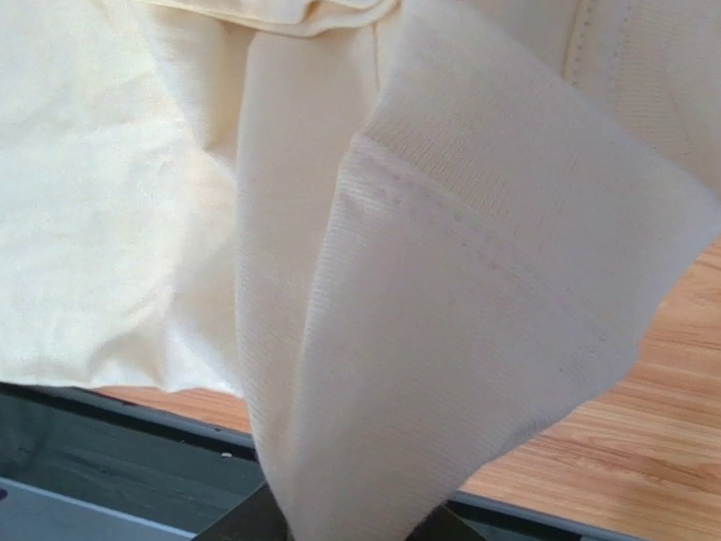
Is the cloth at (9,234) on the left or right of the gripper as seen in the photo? Left
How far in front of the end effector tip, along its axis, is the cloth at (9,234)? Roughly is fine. Roughly 19 centimeters
